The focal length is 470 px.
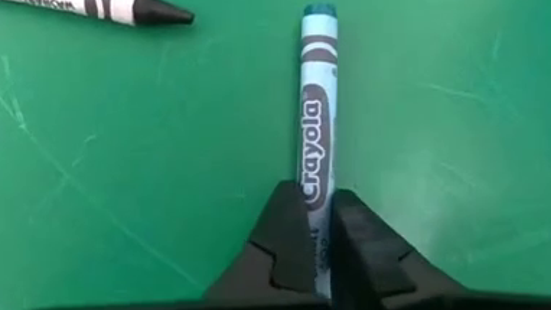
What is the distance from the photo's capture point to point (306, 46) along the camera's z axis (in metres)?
0.101

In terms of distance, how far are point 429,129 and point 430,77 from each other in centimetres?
1.2

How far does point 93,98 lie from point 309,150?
48 mm

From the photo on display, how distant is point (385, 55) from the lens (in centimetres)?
10.4

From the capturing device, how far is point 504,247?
10.3 centimetres

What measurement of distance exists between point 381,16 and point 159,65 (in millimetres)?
51

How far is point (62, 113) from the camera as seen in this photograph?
0.329 feet

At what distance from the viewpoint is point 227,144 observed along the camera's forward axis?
10.2cm

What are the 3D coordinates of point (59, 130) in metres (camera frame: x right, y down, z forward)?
(-0.046, -0.005, 0.100)

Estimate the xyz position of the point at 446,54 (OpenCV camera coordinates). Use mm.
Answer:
(39, -23, 105)

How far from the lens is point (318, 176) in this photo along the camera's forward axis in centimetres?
9.9

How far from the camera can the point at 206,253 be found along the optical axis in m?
0.100

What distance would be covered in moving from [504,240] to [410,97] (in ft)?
0.123

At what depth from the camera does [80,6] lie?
0.097m

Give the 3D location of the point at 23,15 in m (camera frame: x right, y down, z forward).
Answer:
(-0.056, -0.031, 0.101)

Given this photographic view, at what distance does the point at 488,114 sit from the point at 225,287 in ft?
0.240

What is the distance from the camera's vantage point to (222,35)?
103mm

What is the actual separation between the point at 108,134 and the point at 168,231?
0.024 metres
